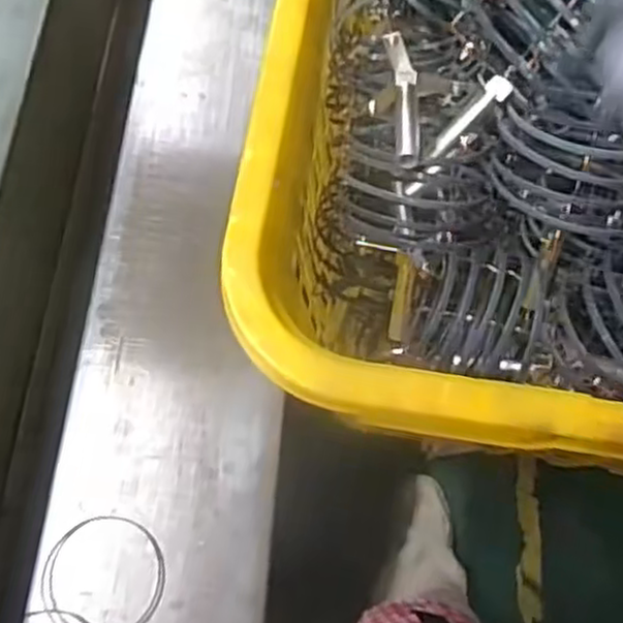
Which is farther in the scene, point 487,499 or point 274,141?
point 487,499

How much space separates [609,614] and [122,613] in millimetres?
1033

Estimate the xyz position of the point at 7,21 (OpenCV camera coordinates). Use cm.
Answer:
(-32.4, -30.9, 78.4)

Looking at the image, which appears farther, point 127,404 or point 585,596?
point 585,596

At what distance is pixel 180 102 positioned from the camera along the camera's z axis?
3.186ft

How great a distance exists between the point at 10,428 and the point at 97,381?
9.8 cm

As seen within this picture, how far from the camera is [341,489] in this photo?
0.918 meters

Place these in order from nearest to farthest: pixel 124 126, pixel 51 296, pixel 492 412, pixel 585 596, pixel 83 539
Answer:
pixel 492 412
pixel 83 539
pixel 51 296
pixel 124 126
pixel 585 596

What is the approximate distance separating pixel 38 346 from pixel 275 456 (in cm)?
28.7

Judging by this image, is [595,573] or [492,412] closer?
[492,412]

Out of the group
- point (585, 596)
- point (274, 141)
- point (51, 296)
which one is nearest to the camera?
point (274, 141)

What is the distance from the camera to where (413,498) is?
1382mm

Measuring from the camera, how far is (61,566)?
0.749 meters

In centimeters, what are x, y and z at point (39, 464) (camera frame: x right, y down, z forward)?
(-28.4, 16.0, 78.6)

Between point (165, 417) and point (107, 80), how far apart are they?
1.504 feet

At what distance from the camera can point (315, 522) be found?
2.847 ft

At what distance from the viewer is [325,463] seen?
0.885 meters

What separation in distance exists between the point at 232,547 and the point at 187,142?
19.57 inches

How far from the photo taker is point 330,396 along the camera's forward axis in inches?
17.43

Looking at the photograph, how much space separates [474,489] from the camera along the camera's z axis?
4.918ft

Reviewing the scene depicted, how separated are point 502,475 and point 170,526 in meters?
0.916

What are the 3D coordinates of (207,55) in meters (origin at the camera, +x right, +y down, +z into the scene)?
(-0.143, -0.350, 1.009)

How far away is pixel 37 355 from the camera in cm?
82.1
